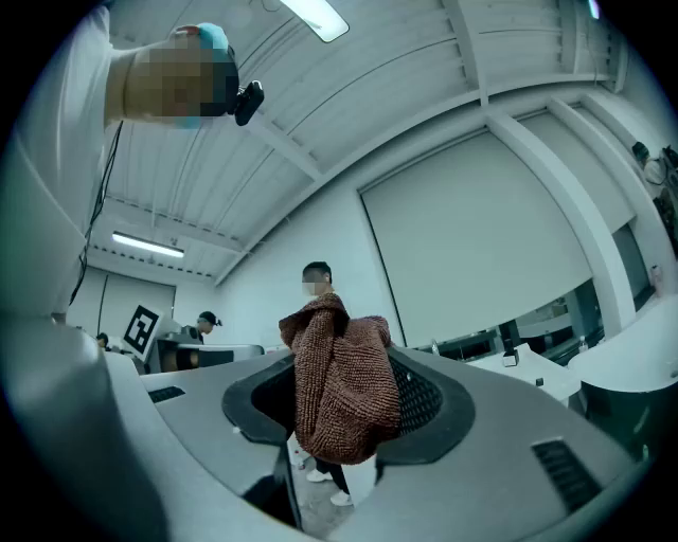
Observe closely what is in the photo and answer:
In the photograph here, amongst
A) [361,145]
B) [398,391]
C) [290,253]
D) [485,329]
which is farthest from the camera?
[290,253]

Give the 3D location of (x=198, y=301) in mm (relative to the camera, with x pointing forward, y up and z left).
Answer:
(2786, -706, 3200)

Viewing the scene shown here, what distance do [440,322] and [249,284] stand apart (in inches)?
100.75

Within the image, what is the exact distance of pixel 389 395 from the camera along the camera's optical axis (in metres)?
0.066

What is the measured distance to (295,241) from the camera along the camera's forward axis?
181.2cm

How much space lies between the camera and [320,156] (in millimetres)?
1449

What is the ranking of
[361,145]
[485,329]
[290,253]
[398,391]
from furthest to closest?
[290,253] > [361,145] > [485,329] > [398,391]

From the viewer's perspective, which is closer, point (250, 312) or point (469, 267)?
point (469, 267)

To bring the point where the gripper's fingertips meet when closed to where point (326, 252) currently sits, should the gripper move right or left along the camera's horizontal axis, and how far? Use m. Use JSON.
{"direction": "left", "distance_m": 0.148}

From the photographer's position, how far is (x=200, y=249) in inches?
90.88

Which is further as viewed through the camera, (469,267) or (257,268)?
(257,268)

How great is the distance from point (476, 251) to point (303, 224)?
1.676 m

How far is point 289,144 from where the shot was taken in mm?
1187

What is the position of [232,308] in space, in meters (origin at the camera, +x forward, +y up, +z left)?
(2.618, -0.743, 2.091)

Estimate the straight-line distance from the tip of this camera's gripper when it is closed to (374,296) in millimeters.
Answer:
1038

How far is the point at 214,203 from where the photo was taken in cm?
162.8

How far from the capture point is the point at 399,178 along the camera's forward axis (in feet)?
4.567

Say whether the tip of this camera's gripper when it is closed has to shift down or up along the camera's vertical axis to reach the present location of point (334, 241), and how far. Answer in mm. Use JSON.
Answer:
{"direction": "up", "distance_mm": 305}

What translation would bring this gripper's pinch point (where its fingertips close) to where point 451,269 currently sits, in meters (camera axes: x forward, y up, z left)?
(0.889, 0.052, -0.765)

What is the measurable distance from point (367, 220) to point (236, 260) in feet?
8.057

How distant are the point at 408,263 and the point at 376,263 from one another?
250 mm

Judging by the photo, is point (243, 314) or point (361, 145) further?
point (243, 314)

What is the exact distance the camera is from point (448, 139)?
1107mm

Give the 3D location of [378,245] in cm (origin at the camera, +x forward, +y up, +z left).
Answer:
(138.5, 21.4, -31.1)

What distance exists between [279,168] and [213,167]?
28.20 inches

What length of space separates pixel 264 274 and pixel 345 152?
182.3cm

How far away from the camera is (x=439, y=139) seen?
3.670ft
